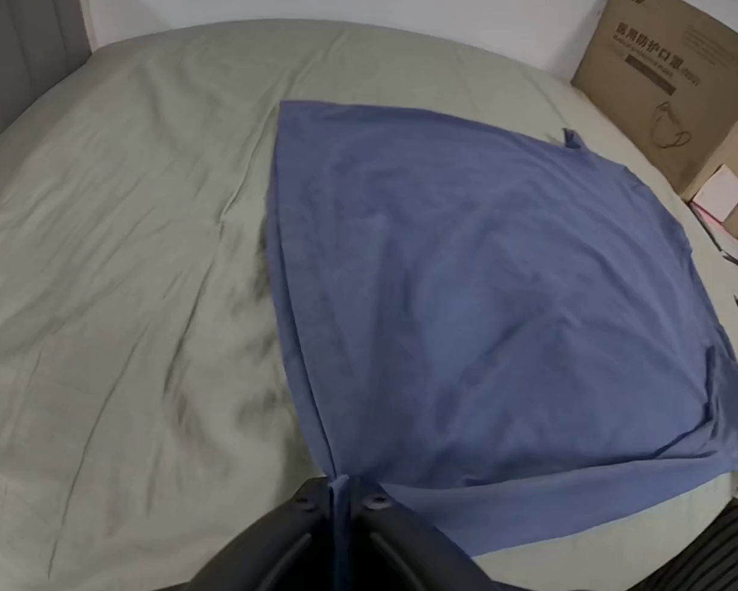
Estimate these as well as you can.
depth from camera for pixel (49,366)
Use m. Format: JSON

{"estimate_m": 0.17}

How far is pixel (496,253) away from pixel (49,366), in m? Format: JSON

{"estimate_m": 0.37}

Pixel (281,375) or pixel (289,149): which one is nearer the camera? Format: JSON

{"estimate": "pixel (281,375)"}

